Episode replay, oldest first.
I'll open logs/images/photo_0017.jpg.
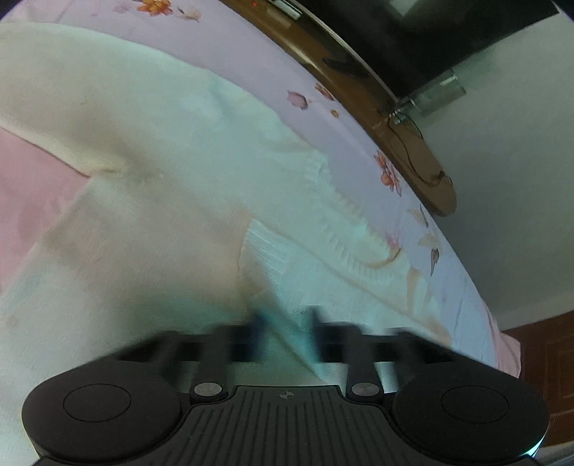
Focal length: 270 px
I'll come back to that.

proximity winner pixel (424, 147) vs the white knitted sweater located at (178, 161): the white knitted sweater located at (178, 161)
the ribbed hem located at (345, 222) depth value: 23.9 centimeters
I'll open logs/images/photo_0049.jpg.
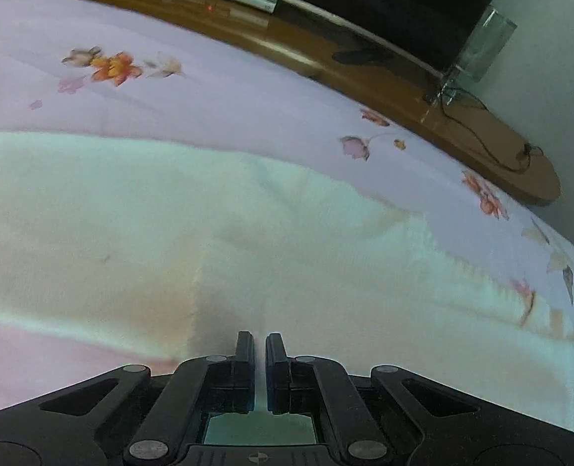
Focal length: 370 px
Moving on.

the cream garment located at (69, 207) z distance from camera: 17.9 centimeters
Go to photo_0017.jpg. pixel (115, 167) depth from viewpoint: 12.3 centimeters
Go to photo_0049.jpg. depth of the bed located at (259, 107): 30.8 centimeters
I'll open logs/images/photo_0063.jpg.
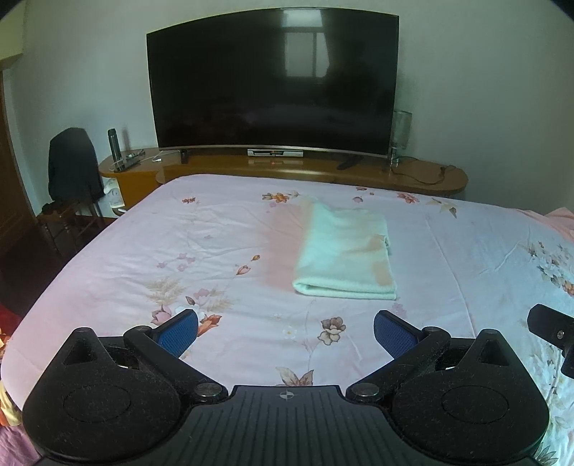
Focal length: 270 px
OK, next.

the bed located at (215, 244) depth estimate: 56.1 centimeters
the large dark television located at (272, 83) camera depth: 104.9 centimeters
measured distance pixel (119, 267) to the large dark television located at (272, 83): 101.2 centimeters
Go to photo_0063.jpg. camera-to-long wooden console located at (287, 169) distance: 119.3 centimeters
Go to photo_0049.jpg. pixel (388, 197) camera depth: 29.7 centimeters
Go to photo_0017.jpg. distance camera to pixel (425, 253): 34.6 centimeters
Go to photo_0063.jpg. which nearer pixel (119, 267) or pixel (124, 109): pixel (119, 267)
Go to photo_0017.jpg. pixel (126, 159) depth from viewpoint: 12.9 centimeters
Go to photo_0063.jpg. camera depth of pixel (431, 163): 130.0 centimeters
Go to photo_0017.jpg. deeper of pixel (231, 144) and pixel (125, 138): pixel (231, 144)
